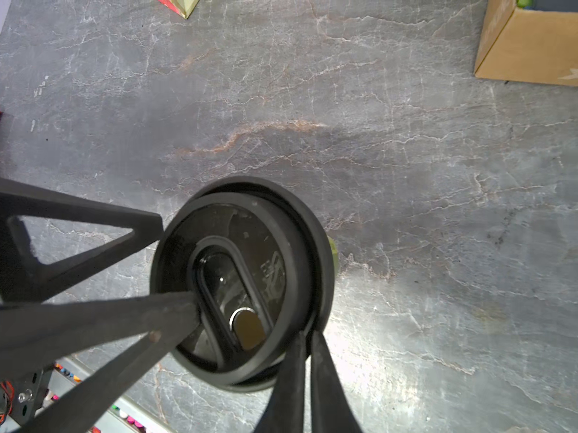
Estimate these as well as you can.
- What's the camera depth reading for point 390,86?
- 202mm
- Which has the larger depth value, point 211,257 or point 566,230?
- point 566,230
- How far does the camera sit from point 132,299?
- 90mm
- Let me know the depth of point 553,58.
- 141mm
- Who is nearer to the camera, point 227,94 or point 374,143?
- point 374,143
